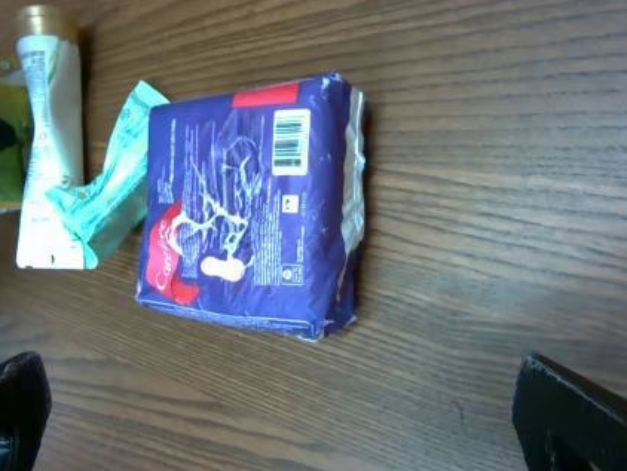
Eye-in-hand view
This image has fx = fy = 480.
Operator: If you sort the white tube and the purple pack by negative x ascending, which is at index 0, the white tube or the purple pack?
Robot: the purple pack
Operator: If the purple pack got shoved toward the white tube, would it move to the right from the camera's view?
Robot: no
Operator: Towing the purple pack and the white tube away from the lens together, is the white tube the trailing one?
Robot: no
